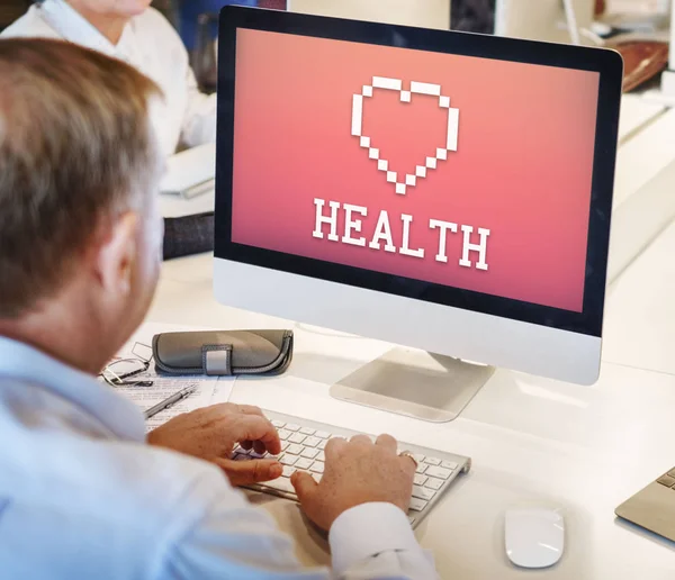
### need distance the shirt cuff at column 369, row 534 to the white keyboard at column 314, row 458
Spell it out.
Twenty-one centimetres.

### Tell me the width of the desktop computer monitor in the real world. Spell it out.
Fifty-two centimetres.

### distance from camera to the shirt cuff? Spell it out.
One hundred sixty-three centimetres.

